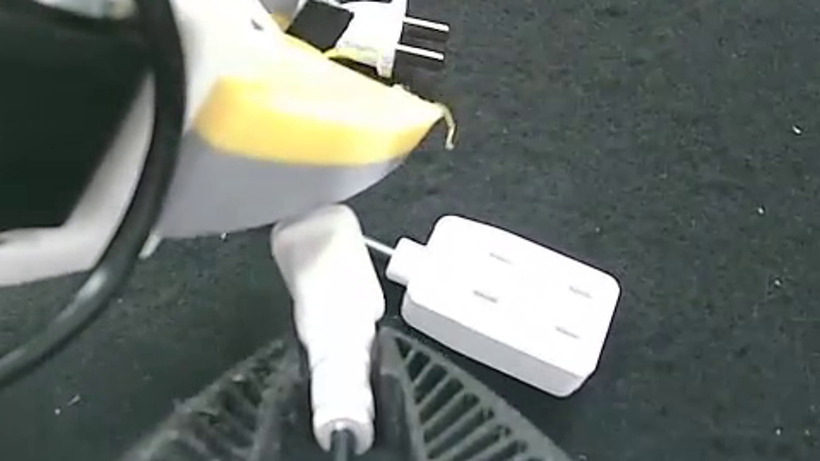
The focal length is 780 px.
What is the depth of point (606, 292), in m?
0.194
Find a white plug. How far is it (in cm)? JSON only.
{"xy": [329, 280], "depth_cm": 13.3}
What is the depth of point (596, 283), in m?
0.194
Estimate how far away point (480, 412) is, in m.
0.108
